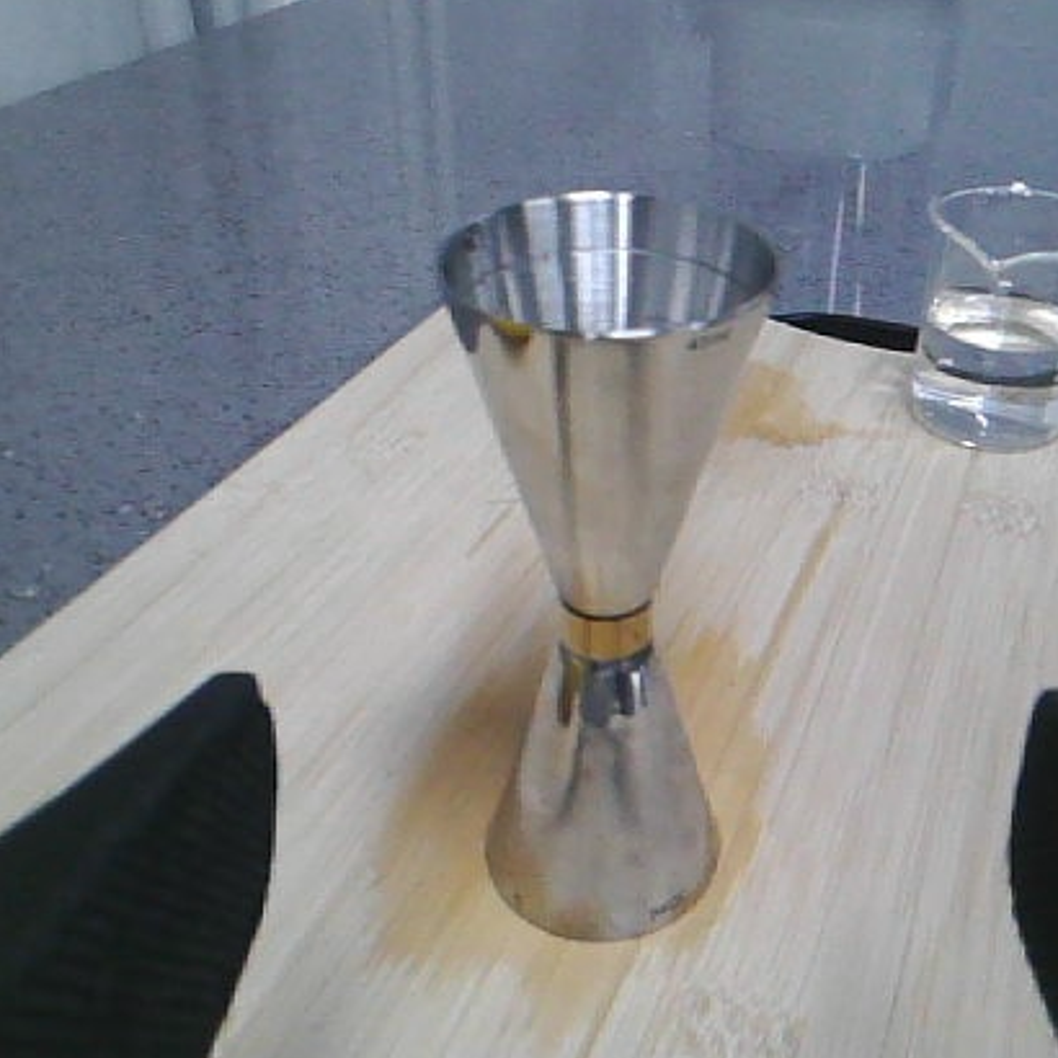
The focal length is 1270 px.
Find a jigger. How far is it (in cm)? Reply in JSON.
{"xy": [607, 589], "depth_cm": 18.8}
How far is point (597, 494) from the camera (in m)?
0.17
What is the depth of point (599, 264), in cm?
18.6
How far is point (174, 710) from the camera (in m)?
0.10
